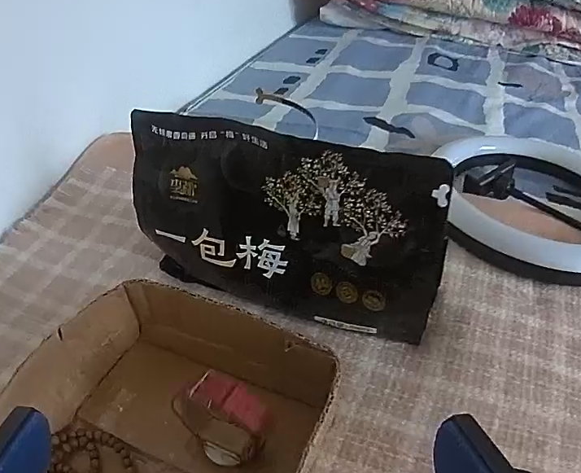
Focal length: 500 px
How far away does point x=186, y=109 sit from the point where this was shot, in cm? 75.2 centimetres.
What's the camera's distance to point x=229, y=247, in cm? 36.7 centimetres.
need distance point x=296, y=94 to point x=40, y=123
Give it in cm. 39.3 centimetres.
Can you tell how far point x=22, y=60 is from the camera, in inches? 17.8 inches.
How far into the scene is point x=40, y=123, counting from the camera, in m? 0.500 metres.
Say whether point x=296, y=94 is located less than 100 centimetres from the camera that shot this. Yes.
